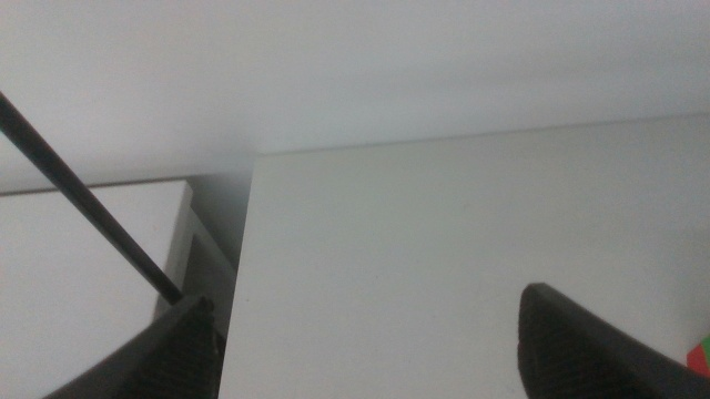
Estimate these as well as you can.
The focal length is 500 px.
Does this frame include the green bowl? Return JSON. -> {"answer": false}
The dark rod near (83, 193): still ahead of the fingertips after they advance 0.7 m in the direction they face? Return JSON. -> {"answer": false}
